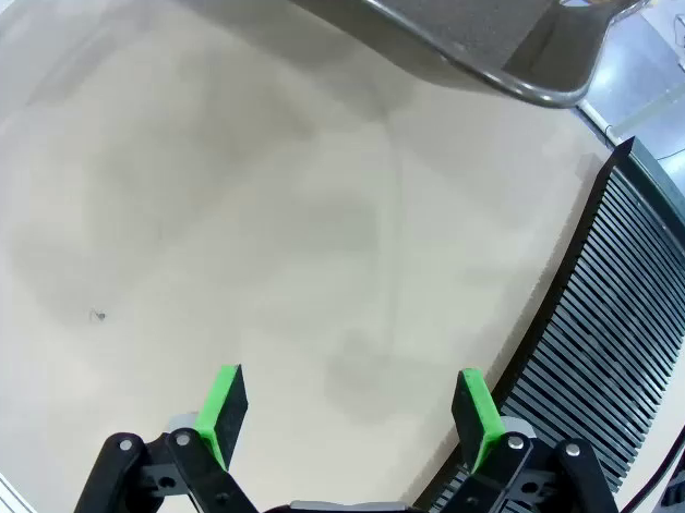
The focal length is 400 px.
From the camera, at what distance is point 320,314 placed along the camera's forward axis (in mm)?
260

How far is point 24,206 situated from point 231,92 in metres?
0.20

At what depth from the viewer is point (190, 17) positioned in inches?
11.36

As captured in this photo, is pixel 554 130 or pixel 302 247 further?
pixel 554 130

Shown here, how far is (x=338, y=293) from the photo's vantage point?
26.4 centimetres

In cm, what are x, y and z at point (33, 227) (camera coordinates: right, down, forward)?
(-24.3, -2.5, 23.8)

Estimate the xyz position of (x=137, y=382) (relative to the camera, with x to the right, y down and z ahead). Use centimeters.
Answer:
(-14.1, 8.6, 23.3)

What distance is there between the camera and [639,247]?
290 millimetres

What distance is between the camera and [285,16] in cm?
30.1

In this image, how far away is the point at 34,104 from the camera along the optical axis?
253 millimetres

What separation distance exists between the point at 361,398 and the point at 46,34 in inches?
17.81

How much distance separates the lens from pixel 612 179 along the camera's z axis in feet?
0.97

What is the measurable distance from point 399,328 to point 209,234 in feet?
0.48

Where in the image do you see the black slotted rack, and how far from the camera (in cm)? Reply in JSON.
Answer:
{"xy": [605, 344], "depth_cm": 26.6}

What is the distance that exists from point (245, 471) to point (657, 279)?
0.39 m

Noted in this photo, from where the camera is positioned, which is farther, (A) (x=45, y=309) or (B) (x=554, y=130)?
(B) (x=554, y=130)

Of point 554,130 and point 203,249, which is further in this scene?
point 554,130

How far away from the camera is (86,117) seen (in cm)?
25.9
